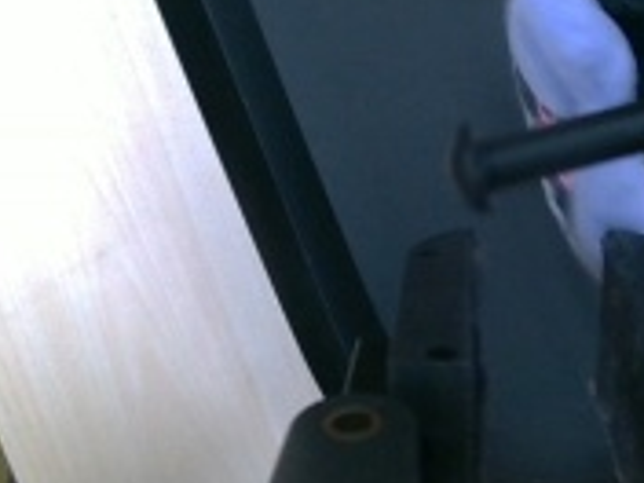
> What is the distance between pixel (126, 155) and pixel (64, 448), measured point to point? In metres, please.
0.119 m
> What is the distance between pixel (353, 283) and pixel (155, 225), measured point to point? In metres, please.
0.075 m
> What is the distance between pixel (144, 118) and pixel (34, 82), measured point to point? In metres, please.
0.043 m
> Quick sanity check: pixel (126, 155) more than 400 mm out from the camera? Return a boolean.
false
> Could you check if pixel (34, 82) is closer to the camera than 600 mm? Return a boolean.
true
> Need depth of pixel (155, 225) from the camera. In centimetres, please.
29.8 cm
